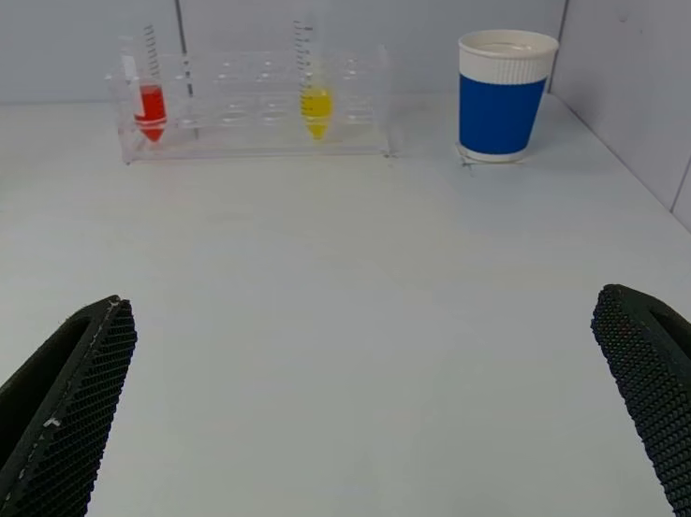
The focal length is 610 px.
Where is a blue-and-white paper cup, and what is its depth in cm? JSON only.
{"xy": [506, 57], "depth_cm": 44.7}
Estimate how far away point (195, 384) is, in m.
0.309
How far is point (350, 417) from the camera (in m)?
0.289
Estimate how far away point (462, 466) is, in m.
0.264
